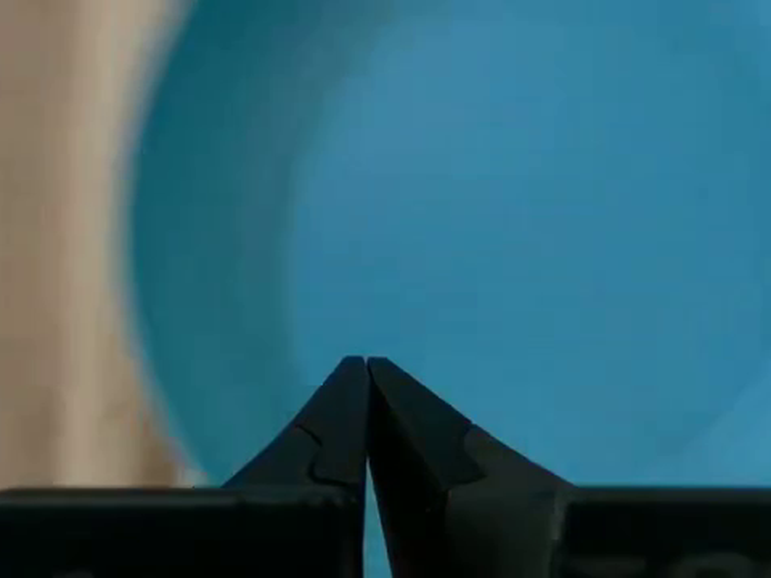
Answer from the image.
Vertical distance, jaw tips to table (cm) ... 7.1
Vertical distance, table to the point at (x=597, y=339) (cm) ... 0.0
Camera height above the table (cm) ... 18.0
